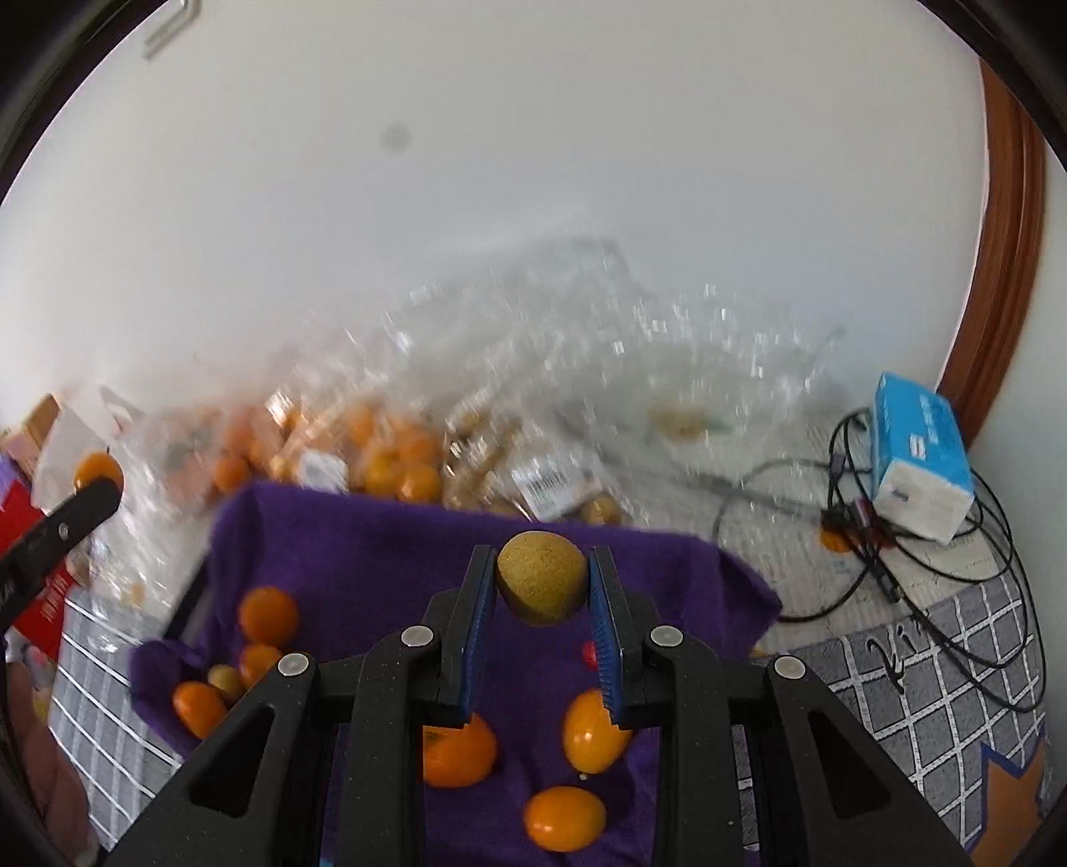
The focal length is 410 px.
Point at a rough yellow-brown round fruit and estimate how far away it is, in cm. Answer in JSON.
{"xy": [542, 577], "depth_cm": 10.6}
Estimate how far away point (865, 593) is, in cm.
19.6
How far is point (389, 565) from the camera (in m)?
0.244
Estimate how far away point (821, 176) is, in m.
0.207
